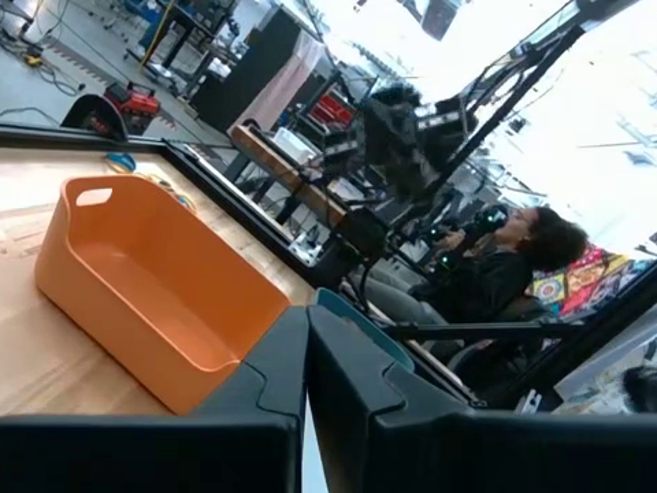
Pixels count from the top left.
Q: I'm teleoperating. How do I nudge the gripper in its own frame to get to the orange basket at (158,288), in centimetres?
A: 11.9 to the left; 12.7 down; 29.7 forward
